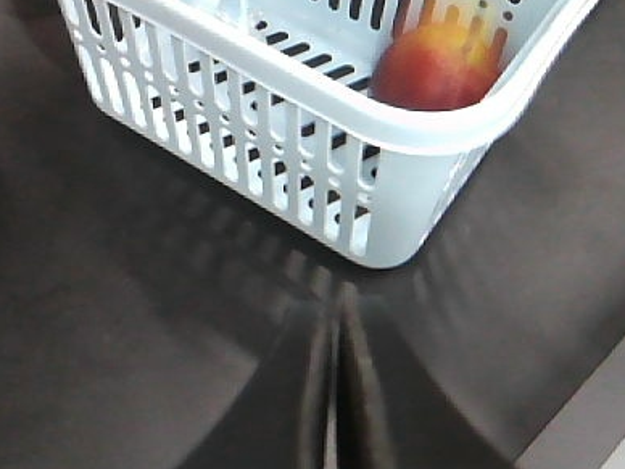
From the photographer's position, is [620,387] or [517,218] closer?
[620,387]

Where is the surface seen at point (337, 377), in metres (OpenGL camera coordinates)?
(0.003, -0.017, -0.099)

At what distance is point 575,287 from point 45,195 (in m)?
0.297

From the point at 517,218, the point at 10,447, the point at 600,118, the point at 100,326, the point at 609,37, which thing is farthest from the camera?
the point at 609,37

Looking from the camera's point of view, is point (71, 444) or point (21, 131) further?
point (21, 131)

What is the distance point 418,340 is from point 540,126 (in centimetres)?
17.7

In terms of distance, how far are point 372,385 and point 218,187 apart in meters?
0.378

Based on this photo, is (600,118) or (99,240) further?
(600,118)

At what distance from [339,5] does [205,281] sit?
20.7 cm

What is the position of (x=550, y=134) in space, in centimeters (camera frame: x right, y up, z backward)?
(15.1, 6.3, -50.0)

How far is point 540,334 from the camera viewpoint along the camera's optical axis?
42.2 centimetres

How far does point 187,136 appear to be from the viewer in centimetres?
44.5

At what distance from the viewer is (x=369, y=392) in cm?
9.0

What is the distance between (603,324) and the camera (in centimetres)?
42.7

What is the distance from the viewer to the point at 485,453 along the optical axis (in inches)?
3.19

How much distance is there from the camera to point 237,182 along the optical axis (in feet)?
1.443

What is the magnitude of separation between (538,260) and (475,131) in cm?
16.4

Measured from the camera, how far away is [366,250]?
415 millimetres

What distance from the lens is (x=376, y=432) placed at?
82mm

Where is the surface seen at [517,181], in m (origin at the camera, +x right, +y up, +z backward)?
(0.124, 0.032, -0.478)

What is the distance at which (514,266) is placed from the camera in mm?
444

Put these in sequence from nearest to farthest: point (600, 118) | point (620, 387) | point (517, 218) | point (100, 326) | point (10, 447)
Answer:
point (620, 387), point (10, 447), point (100, 326), point (517, 218), point (600, 118)

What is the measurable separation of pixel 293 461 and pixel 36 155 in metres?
0.429
